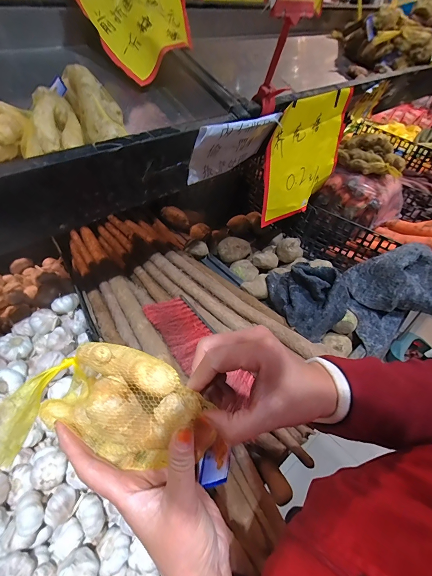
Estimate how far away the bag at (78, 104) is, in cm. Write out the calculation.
Opposite edges: (30, 110), (121, 110)
True size: about 12.5 cm
Size in pixels = 121 - 30 = 91 px
Focal length: about 280 px
Distance from the camera = focal length * true size / size in pixels = 280 * 12.5 / 91 = 38.5 cm
